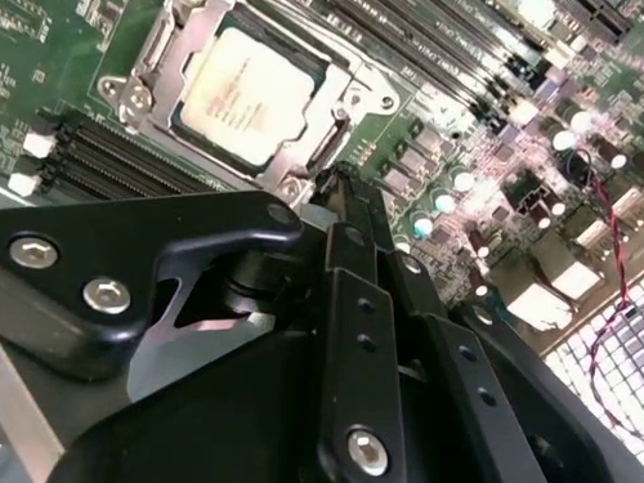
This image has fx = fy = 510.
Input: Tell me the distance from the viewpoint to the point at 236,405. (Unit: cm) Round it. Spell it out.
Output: seven centimetres
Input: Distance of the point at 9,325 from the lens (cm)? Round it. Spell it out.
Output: seven centimetres
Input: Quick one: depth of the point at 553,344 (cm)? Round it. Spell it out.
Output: twenty-three centimetres
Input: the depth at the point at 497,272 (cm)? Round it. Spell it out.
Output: twenty-four centimetres
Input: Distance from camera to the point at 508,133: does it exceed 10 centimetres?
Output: yes
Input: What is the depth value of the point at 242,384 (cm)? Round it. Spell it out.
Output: eight centimetres
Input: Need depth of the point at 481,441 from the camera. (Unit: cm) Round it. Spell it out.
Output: seven centimetres
